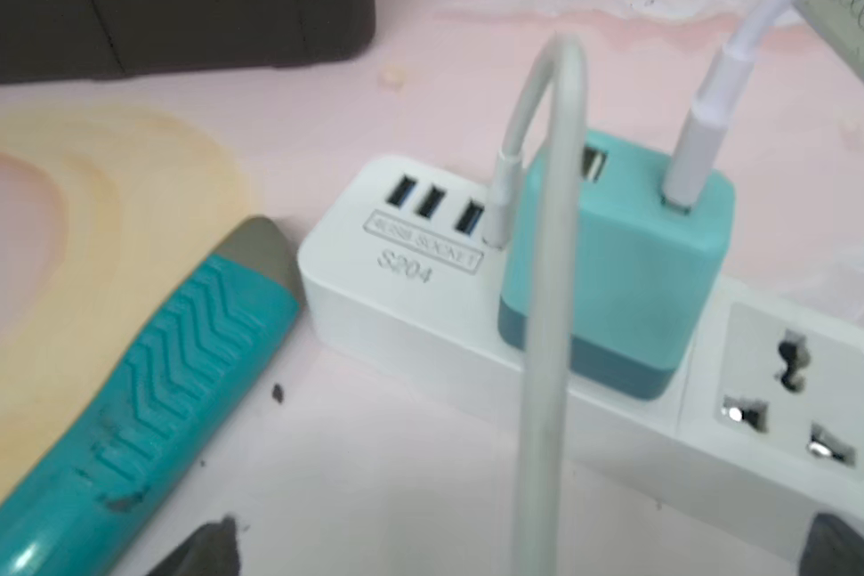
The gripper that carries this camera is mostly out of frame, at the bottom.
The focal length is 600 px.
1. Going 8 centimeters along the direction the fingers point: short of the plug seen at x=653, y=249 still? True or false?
false
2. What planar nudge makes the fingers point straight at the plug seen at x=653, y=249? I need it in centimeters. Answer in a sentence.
Lining up the fingers on the plug seen at x=653, y=249 means moving them 2.5 centimeters right and 3.3 centimeters up.
